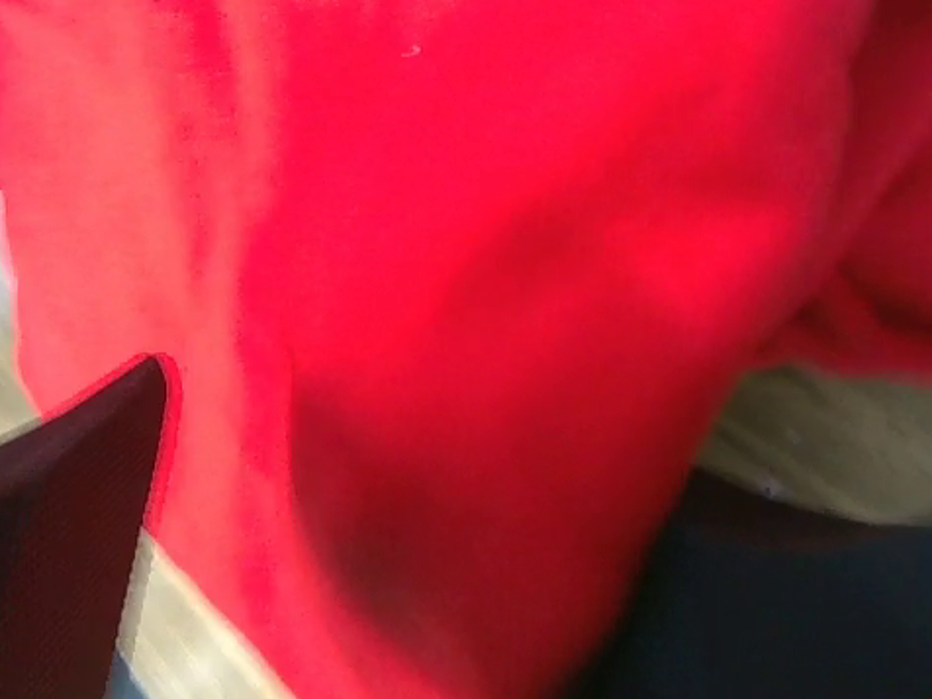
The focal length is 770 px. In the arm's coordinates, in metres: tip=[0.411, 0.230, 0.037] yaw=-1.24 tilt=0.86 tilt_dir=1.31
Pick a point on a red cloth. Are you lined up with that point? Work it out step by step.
Red cloth: pixel (435, 347)
Spot straight below the gripper: (328, 366)
Offset right in the picture ~ 0.033 m
Offset up in the picture ~ 0.022 m
Picture right, in the arm's axes = (cos(yaw), sin(yaw)) = (cos(-1.24), sin(-1.24)) = (0.325, -0.946)
Picture up, in the arm's axes = (-sin(yaw), cos(yaw)) = (0.946, 0.325)
Move = offset right * picture right + offset up * picture up = 0.033 * (0.325, -0.946) + 0.022 * (0.946, 0.325) = (0.032, -0.024) m
New position = tip + move = (0.411, 0.230) + (0.032, -0.024) = (0.443, 0.206) m
Distance to move = sqrt(0.032**2 + (-0.024)**2) = 0.040 m
Lined up (within 0.02 m)? 0.040 >= 0.02, so no
